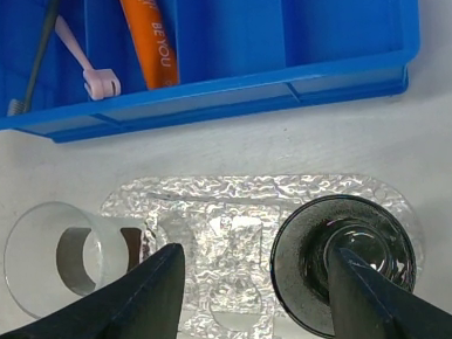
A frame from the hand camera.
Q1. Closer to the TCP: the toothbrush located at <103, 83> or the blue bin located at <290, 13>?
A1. the toothbrush

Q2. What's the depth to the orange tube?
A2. 39.1 cm

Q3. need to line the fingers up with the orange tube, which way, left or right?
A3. left

